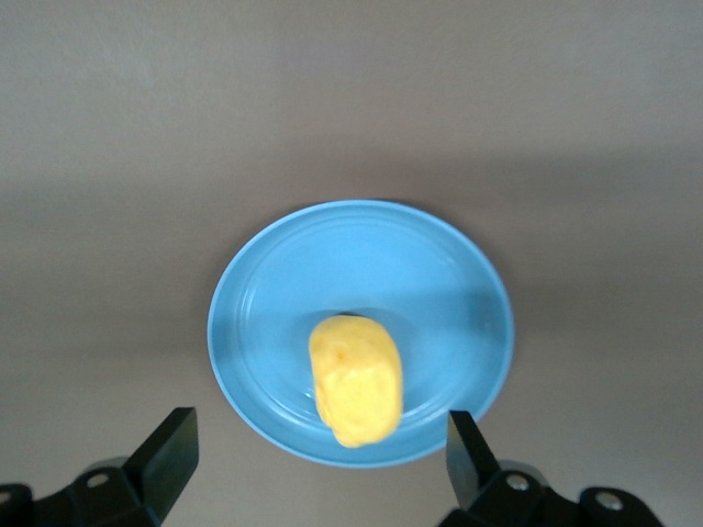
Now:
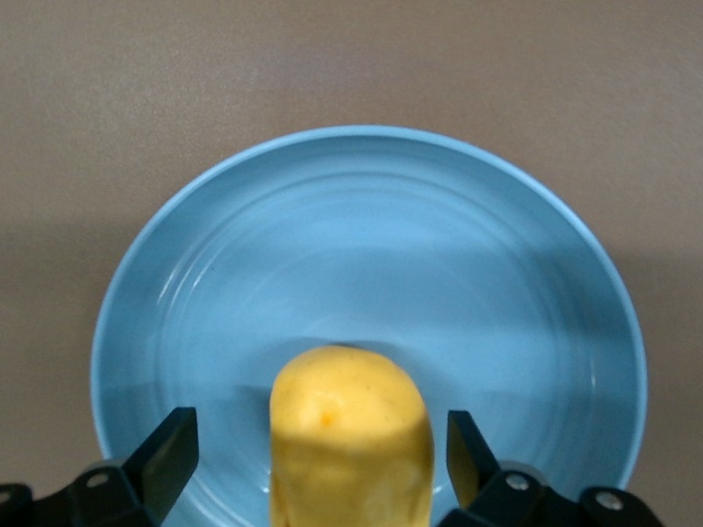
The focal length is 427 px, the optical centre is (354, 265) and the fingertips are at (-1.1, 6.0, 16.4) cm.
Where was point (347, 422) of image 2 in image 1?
[351, 356]
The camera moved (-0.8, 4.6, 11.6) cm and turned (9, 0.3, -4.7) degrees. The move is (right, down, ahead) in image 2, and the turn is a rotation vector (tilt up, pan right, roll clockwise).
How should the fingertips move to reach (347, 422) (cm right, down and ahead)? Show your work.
Same point in image 1: (351, 356)
Lens distortion: small
Without the rotation = (351, 356) rotated by (-9, -0.3, 4.7) degrees = (338, 428)
Parallax in x = 338 - 347 = -9 px, too small to triangulate
Estimated depth ≈ 13.5 cm
Right of the camera = (x - centre x) * depth / focal length = (347 - 354) * 13.5 / 427 = -0.2 cm
Down from the camera = (y - centre y) * depth / focal length = (422 - 265) * 13.5 / 427 = 5.0 cm
From the fingertips = (right, down, depth) - fingertips = (-0.2, 5.0, 13.5) - (-1.1, 6.0, 16.4) = (0.9, -1.0, -2.9) cm
Would closing now pinch that exact spot? maybe
